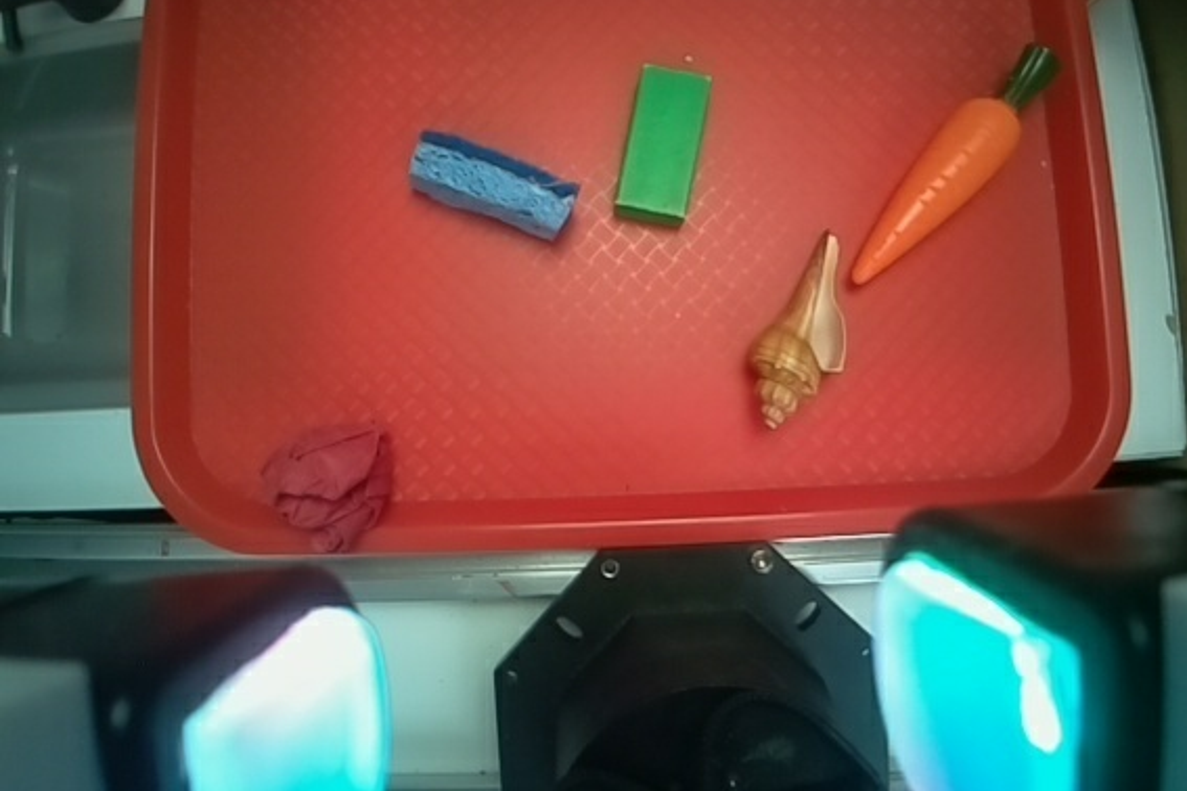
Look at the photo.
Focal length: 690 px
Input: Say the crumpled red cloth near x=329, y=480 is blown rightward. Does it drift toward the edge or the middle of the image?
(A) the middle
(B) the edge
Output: (A)
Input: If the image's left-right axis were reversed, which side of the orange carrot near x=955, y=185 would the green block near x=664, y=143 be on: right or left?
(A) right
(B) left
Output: (A)
